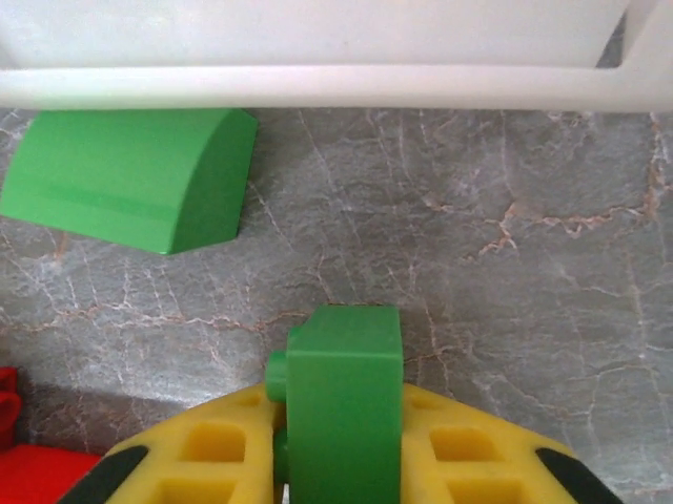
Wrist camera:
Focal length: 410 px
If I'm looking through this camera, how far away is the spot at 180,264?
Along the camera's viewing axis, the spot at 180,264 is 4.0 inches out.
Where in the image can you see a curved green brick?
131,175
